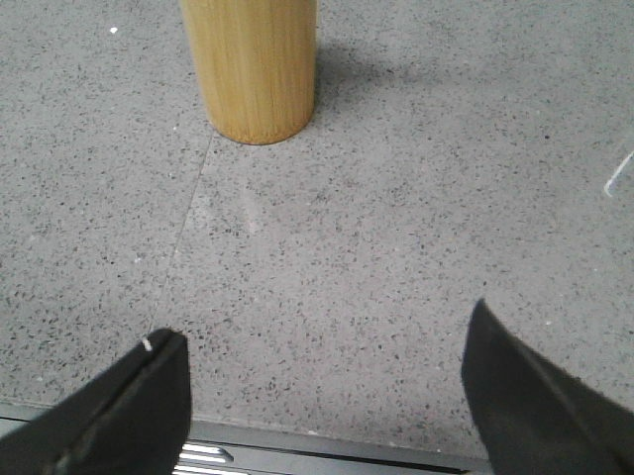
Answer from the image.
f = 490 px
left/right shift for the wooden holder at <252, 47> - left 1.5 inches
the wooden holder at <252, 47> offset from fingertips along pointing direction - 7.6 inches
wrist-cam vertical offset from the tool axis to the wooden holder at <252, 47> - up 2.7 inches
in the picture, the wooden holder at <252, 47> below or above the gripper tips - above
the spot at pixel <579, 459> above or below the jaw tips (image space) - below
